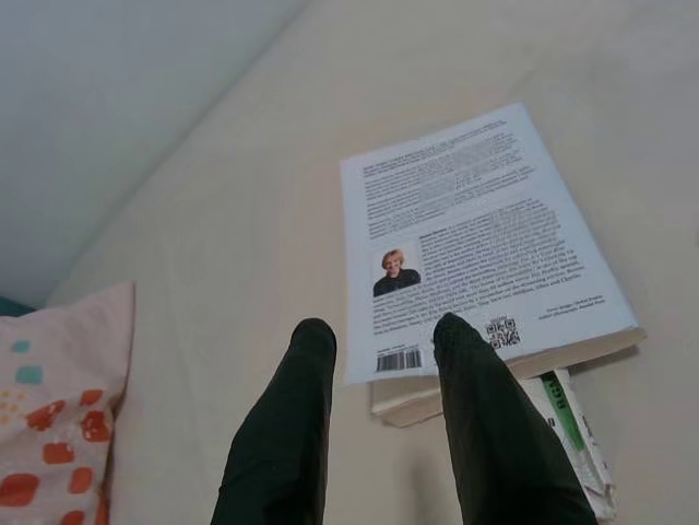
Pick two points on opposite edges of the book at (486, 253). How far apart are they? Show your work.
True size ≈ 14.2 cm
Edge pixels: (348, 301), (582, 220)
Apparent size = √((582 − 348)² + (301 − 220)²) = 248 px
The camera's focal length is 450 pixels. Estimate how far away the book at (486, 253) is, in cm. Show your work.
Depth = focal length × true size / apparent size = 450 × 14.2 / 248 = 25.8 cm
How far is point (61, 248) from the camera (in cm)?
87.6
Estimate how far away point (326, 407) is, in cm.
7.9
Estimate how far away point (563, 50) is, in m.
0.330
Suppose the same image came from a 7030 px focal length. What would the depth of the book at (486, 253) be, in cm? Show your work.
Depth = focal length × true size / apparent size = 7030 × 14.2 / 248 = 402.5 cm
